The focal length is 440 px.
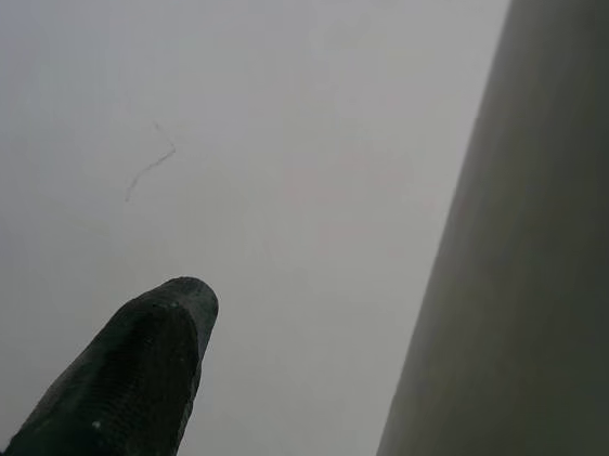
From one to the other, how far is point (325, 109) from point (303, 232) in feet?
0.422

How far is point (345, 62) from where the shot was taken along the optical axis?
0.438 metres

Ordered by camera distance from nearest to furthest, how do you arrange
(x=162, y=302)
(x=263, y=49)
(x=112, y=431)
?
(x=112, y=431) < (x=162, y=302) < (x=263, y=49)

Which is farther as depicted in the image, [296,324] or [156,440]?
[296,324]

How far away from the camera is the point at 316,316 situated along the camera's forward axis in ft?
1.587

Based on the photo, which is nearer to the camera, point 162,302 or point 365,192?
point 162,302

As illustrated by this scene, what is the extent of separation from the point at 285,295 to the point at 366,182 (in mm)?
150

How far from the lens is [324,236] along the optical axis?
472 millimetres

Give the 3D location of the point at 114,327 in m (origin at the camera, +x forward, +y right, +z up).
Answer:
(0.078, -0.033, -0.017)

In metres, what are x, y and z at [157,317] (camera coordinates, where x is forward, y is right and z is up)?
(0.079, -0.026, -0.016)

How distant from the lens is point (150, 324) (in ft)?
0.254

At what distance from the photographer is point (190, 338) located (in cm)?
8.5

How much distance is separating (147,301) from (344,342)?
16.60 inches

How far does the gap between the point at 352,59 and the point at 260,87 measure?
3.86 inches

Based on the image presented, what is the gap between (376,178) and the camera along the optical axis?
0.456 metres

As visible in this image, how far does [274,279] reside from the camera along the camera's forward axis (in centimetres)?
48.5

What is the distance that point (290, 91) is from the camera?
454 mm

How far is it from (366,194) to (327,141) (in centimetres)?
6.8

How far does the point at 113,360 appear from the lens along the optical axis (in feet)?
0.228

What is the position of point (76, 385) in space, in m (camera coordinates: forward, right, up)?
(0.066, -0.034, -0.023)

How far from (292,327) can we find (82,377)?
430 mm

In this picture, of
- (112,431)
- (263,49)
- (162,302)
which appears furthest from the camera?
(263,49)

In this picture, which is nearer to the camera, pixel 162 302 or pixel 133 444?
pixel 133 444
